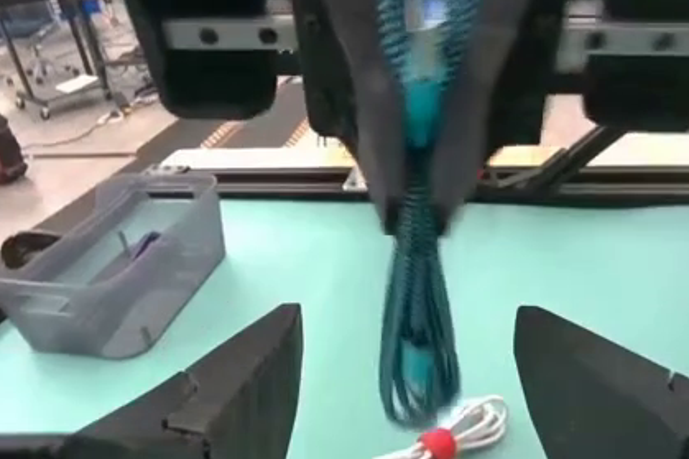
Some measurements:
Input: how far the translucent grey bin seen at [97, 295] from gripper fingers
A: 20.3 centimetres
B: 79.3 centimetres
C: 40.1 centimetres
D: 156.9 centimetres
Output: C
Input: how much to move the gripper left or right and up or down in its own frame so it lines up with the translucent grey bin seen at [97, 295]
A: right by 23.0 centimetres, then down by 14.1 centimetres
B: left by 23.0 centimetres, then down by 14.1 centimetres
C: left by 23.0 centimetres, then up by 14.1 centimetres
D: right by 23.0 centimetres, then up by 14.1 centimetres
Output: B
